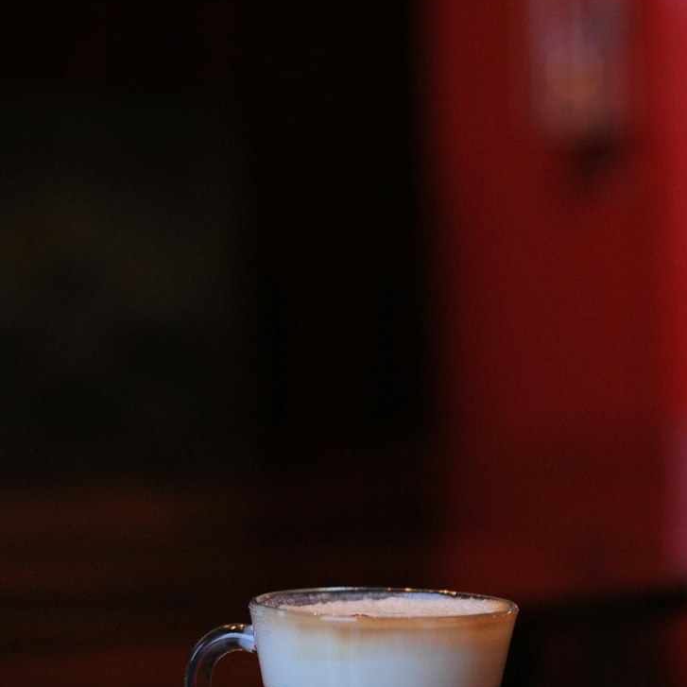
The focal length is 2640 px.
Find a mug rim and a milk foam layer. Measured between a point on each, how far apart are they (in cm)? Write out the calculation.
Mug rim: at (386, 590), depth ≈ 84.1 cm
Milk foam layer: at (383, 645), depth ≈ 79.0 cm
Offset across the image ≈ 1.8 cm
Depth offset = 84.1 - 79.0 = 5.1 cm
Total distance = √(offset across the image² + depth offset²) = √(1.8² + 5.1²) = 5.4 cm
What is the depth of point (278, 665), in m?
0.817
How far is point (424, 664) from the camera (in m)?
0.797
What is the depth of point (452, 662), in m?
0.802
